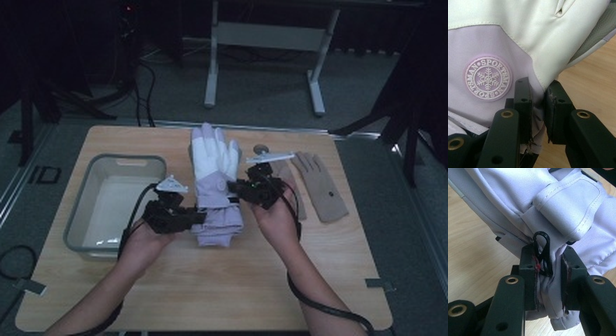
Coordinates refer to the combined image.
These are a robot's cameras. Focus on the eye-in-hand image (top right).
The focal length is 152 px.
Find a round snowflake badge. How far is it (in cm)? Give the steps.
Location: (486, 78)
Edge pixels: (465, 78), (510, 78)
Size in pixels = 510 − 465 = 45 px
Actual size ≈ 2.7 cm
Depth = focal length × actual size ÷ size in pixels = 152 × 2.7 ÷ 45 = 9.1 cm
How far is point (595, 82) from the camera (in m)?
0.260
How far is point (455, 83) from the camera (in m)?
0.092
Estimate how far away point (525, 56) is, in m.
0.094
